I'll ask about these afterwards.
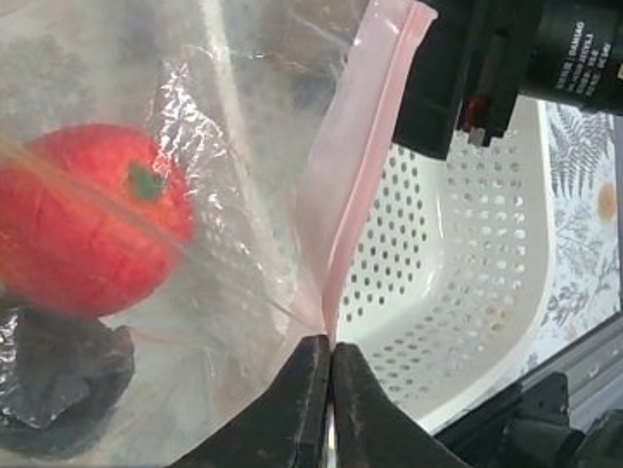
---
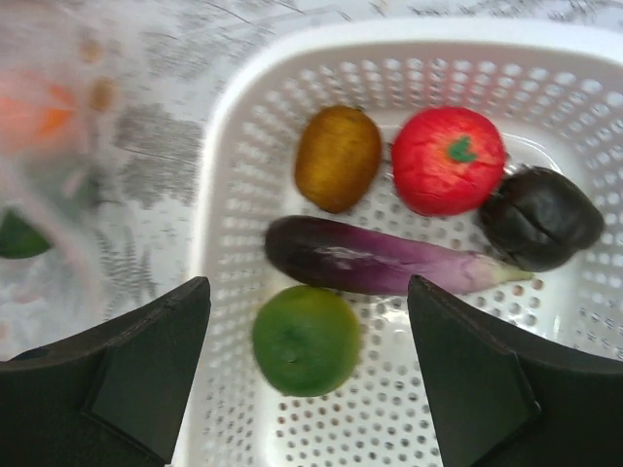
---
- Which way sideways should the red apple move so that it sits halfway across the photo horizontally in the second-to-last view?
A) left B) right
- B
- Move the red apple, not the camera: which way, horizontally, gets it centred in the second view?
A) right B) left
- B
